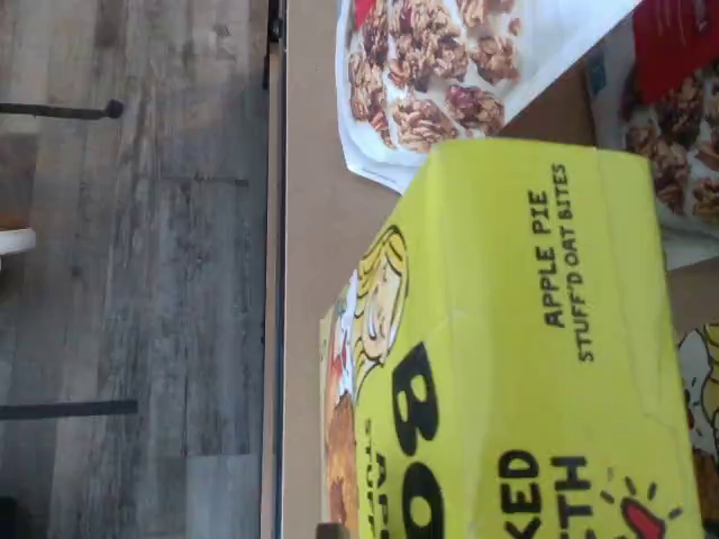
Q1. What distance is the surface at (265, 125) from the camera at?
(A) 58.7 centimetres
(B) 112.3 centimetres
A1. B

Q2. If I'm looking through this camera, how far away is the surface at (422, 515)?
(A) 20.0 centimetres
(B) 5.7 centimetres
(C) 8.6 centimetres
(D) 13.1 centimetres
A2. D

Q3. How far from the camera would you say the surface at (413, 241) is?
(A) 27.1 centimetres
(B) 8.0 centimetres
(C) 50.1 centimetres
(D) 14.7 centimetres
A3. D

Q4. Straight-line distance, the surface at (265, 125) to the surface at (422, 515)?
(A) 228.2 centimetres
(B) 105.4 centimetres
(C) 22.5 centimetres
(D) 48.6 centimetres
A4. B

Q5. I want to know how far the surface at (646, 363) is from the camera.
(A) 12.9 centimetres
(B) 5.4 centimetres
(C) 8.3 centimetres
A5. A

